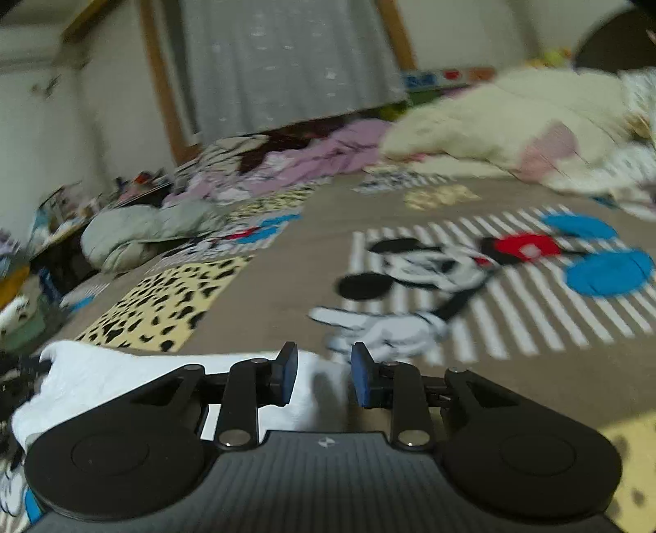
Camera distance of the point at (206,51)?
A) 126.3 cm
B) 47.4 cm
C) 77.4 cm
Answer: A) 126.3 cm
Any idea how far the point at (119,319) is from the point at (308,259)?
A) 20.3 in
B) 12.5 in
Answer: B) 12.5 in
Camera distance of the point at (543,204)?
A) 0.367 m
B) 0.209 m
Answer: A) 0.367 m
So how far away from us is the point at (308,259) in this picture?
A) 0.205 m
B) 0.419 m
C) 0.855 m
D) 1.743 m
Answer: B) 0.419 m
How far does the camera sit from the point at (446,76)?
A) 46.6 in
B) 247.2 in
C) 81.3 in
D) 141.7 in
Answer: A) 46.6 in
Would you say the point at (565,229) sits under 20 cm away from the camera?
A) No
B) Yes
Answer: A) No
